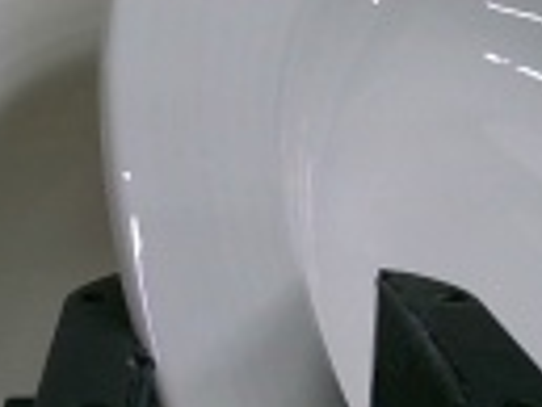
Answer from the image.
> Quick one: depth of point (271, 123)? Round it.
Approximately 11 cm.
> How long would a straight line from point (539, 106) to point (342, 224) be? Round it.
The distance is about 7 cm.
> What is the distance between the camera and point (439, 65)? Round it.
Roughly 18 cm from the viewpoint.
